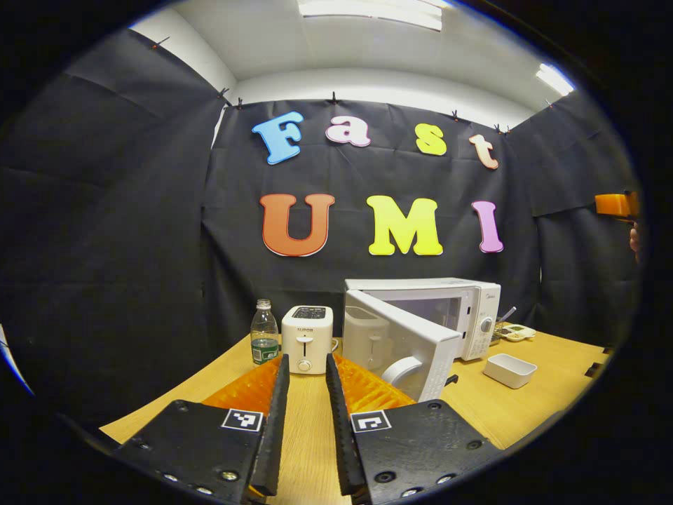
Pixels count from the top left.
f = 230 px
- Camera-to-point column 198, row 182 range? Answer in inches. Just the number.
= 29
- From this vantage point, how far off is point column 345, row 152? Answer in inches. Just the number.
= 37
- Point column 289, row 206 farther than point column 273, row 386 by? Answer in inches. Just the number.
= 31
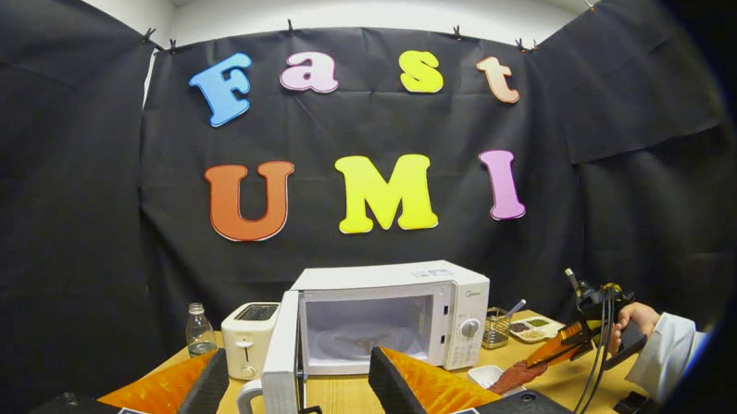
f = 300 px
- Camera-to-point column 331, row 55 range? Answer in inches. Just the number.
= 41
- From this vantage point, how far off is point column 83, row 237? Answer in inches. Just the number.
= 21
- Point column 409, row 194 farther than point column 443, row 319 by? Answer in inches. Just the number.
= 19
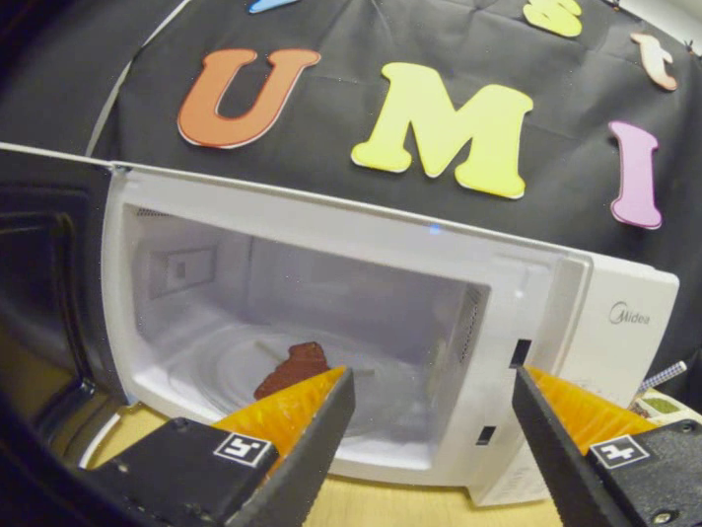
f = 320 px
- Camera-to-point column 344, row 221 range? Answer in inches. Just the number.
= 7
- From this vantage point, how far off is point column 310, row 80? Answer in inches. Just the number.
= 22
